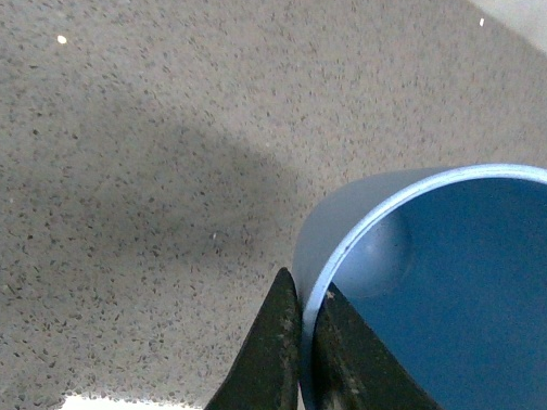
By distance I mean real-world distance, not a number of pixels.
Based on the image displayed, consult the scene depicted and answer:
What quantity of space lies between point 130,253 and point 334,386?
0.586 ft

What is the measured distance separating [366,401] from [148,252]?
0.19m

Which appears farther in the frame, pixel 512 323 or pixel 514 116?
pixel 514 116

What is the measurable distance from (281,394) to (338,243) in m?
0.03

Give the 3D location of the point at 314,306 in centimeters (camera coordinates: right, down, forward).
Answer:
(0.8, 2.0, 8.4)

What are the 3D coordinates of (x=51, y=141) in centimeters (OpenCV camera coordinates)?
(-11.4, -3.3, 21.8)

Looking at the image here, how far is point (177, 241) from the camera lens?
0.24 m

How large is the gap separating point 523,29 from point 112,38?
0.41m

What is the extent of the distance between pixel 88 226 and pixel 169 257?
46 mm

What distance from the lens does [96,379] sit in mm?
210

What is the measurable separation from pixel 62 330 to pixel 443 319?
17.2 cm

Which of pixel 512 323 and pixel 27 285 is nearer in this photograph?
pixel 512 323

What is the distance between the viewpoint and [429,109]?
0.36 m

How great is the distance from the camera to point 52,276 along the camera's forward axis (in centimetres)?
20.8

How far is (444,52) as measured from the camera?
389 mm

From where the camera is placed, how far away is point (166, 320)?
231mm

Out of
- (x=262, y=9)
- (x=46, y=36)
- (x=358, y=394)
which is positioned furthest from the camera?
(x=262, y=9)

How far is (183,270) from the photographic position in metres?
0.24

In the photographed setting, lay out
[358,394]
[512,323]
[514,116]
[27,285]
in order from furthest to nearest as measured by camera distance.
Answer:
[514,116] > [27,285] > [512,323] > [358,394]

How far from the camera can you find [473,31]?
1.365 ft

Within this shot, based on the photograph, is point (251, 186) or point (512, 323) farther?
point (251, 186)

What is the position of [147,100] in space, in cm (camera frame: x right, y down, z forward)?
(-7.3, -6.0, 24.6)

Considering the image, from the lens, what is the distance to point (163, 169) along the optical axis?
9.61 inches
